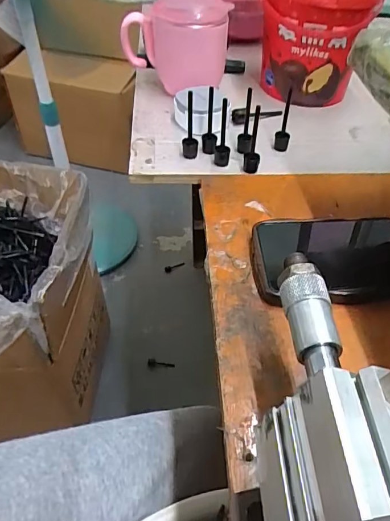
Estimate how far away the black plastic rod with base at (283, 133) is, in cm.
43.6
